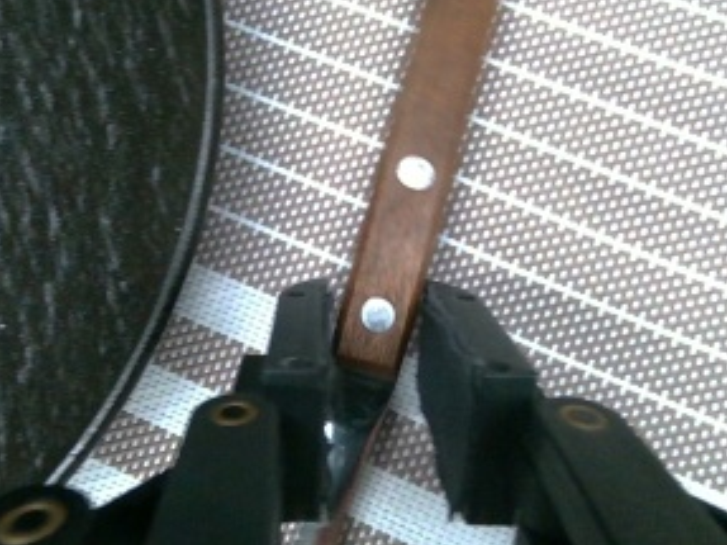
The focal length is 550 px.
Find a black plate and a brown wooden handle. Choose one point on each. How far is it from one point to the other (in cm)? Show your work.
Black plate: pixel (3, 102), depth: about 11.0 cm
Brown wooden handle: pixel (434, 100), depth: about 8.9 cm
Gap across the image: about 8.2 cm
Depth gap = 11.0 - 8.9 = 2.1 cm
Distance = sqrt(gap across the image^2 + depth gap^2) = sqrt(8.2^2 + 2.1^2) = 8.5 cm
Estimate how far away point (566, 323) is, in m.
0.111
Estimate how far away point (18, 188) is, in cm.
10.8
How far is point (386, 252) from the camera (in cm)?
8.8
